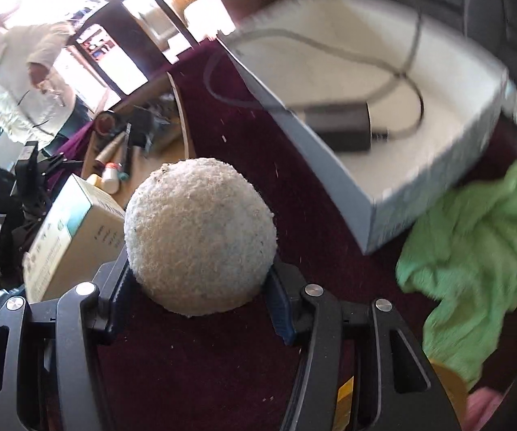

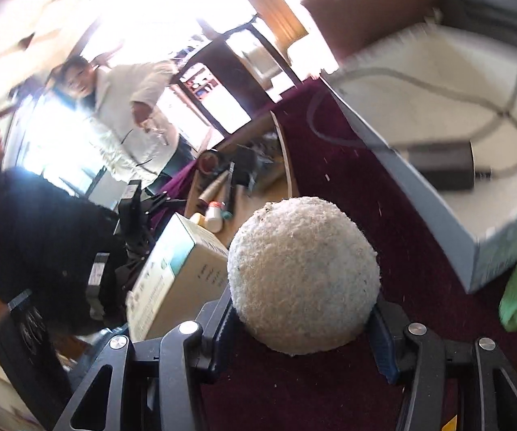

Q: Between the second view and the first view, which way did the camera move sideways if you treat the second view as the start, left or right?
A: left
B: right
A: B
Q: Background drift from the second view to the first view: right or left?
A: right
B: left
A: B
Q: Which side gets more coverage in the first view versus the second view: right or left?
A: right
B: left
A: A
